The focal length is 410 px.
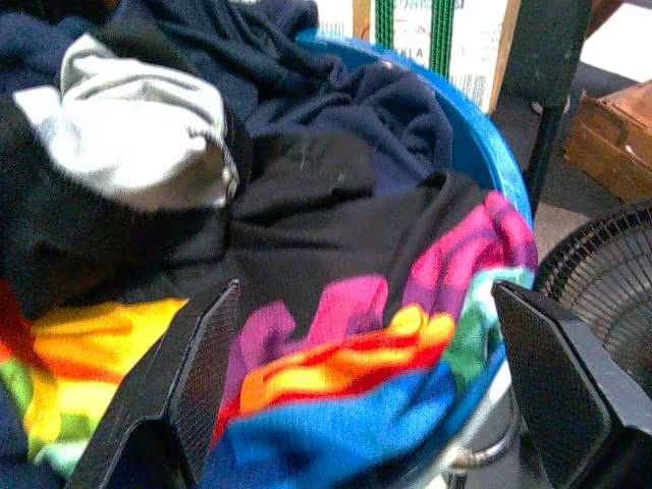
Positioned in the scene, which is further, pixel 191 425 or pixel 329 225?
pixel 329 225

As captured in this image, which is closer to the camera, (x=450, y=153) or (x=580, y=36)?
(x=450, y=153)

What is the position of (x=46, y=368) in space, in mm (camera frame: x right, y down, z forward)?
(-96, 44, 139)

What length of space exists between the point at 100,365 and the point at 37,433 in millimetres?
26

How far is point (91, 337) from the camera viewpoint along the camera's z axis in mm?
147

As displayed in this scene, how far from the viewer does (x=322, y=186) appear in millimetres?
184

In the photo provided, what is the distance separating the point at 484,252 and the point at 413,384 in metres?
0.061

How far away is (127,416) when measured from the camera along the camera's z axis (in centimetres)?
6.7

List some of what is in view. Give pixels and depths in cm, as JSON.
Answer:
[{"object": "rainbow-striped cloth", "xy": [346, 373], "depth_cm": 12.1}, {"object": "round blue plastic basket", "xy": [480, 153], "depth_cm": 21.2}]

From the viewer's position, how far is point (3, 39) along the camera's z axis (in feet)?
0.544

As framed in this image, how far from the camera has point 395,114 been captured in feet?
0.764

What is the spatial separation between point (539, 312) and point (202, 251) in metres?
0.124

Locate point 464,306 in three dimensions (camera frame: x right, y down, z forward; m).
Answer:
(0.048, 0.023, 0.141)

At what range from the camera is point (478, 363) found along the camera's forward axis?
0.132 meters

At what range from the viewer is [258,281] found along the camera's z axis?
0.163 metres

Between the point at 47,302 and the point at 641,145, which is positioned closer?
the point at 47,302

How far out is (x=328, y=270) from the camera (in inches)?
6.22

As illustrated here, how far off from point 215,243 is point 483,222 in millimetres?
109
